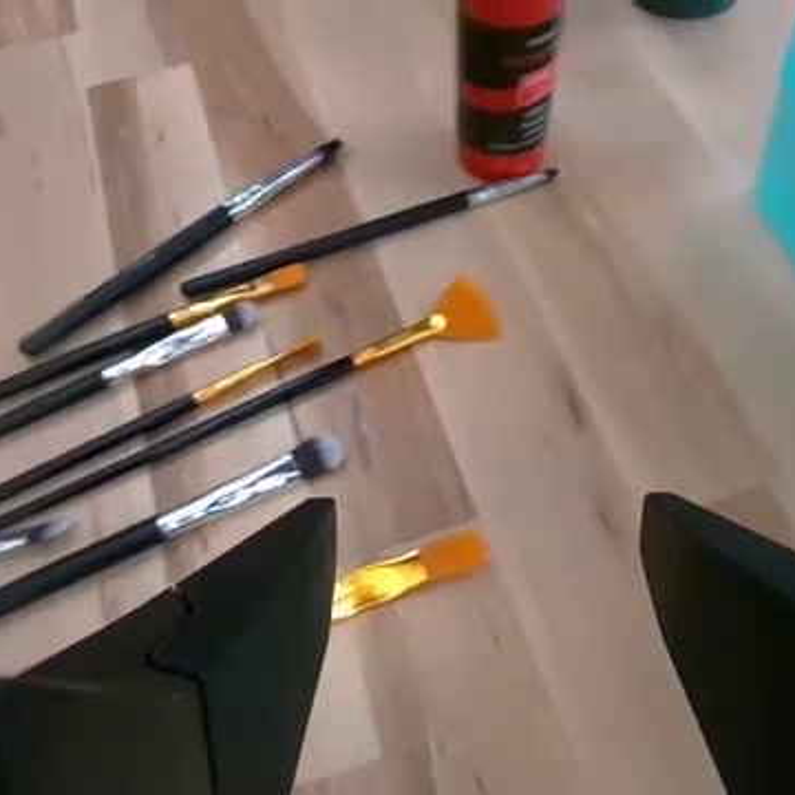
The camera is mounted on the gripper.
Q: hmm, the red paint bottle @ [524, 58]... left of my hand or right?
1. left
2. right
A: 2
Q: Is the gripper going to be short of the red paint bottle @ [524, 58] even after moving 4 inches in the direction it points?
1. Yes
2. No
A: 1
